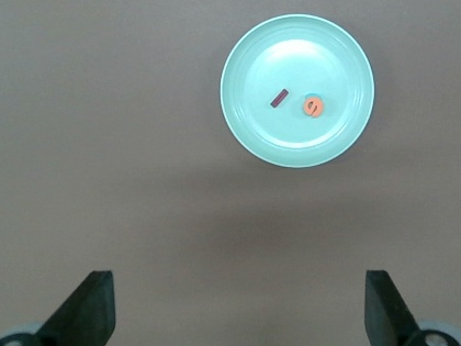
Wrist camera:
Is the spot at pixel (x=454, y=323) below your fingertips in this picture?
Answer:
Yes
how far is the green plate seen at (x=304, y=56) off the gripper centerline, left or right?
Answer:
Right by 0.057 m
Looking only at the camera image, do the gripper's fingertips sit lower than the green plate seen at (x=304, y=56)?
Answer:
Yes
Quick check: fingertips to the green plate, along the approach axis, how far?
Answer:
~0.405 m
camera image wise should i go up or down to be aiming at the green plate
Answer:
Up
